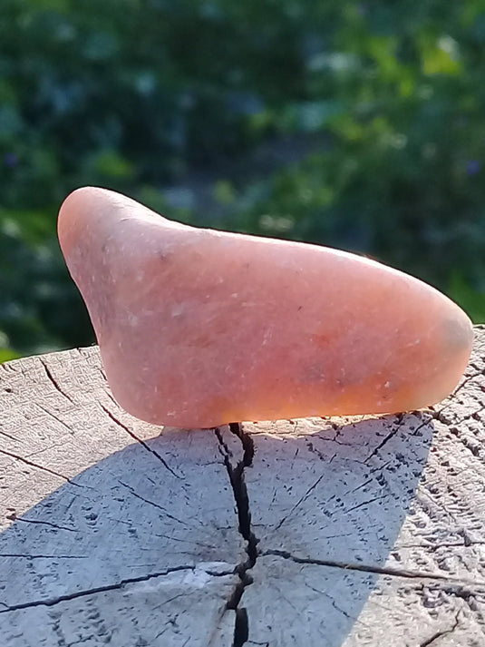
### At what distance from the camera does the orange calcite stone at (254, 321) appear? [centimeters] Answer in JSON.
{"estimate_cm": 18.0}

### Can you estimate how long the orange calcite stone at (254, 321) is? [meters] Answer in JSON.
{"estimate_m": 0.050}

